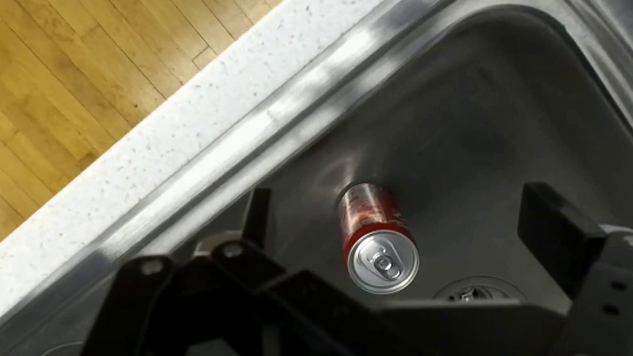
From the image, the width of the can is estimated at 0.052 metres.
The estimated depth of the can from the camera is 0.346 metres.
